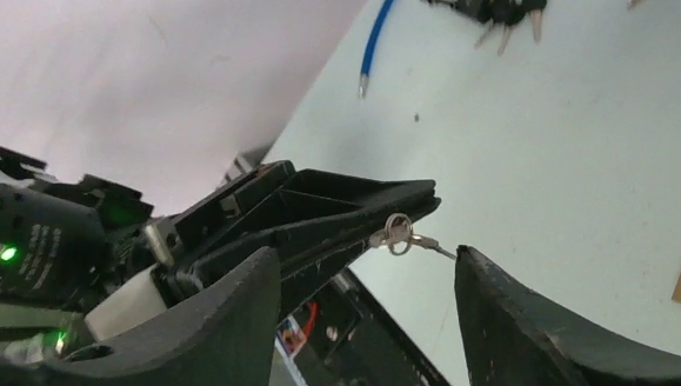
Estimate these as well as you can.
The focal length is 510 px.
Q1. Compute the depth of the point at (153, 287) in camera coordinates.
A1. 215 mm

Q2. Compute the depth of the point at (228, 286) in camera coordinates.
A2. 108 mm

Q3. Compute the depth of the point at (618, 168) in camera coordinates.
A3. 428 mm

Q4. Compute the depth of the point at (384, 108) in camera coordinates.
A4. 661 mm

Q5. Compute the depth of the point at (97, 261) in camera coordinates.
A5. 269 mm

